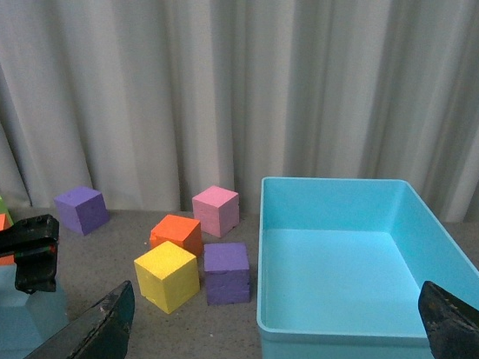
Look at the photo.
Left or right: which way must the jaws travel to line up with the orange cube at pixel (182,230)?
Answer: Left, that's it.
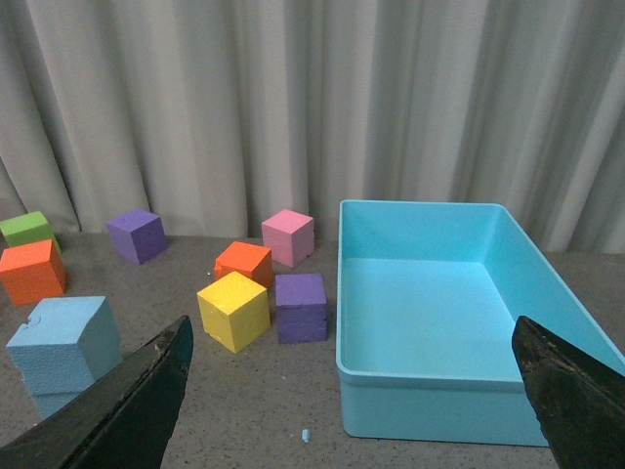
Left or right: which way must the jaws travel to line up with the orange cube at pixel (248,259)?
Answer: Left, that's it.
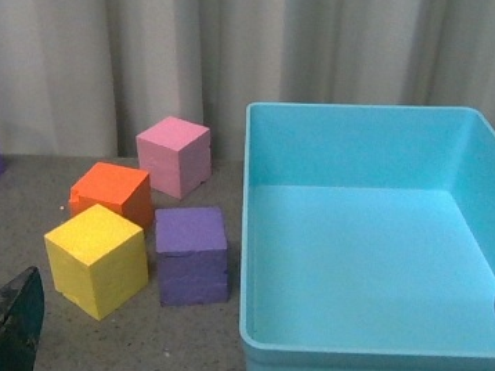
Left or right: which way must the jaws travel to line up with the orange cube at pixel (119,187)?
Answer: Left, that's it.
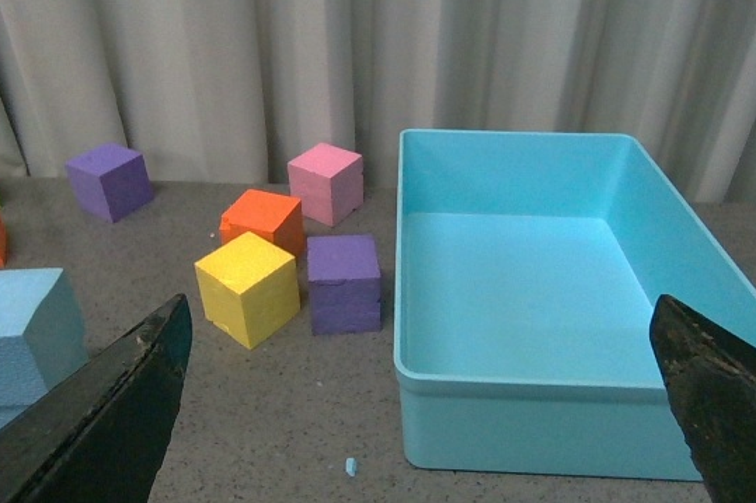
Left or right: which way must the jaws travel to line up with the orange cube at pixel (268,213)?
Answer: Left, that's it.
